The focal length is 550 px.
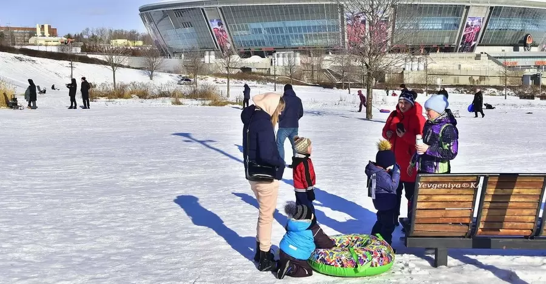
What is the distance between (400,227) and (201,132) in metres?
11.9

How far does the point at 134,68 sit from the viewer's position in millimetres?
76812

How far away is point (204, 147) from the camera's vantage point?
14.6 meters

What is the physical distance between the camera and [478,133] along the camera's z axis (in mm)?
18422

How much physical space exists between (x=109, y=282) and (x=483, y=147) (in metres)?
11.9

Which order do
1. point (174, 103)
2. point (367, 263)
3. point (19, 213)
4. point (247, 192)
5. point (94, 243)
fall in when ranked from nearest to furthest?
point (367, 263) < point (94, 243) < point (19, 213) < point (247, 192) < point (174, 103)

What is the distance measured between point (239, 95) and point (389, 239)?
112 feet

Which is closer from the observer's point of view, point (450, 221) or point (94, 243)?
point (450, 221)

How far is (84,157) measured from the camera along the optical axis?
12.8 m

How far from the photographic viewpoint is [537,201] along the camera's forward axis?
4969 millimetres

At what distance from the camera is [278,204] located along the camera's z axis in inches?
316

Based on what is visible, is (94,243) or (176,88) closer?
(94,243)

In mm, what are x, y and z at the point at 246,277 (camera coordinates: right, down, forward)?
(-243, 1251, 5047)

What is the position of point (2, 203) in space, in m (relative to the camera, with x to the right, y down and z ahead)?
(-4.01, 0.91, 8.12)

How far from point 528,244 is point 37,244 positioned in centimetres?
510

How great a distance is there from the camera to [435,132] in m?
5.46

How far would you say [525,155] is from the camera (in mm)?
12781

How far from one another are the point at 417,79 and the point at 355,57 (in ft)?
149

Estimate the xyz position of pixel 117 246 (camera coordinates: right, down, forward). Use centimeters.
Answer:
(-172, 115, 606)

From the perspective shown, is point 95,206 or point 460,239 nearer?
point 460,239

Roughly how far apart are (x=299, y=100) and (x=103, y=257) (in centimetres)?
666

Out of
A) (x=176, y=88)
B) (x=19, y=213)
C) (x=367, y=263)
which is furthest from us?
(x=176, y=88)

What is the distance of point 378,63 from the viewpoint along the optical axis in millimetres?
25234
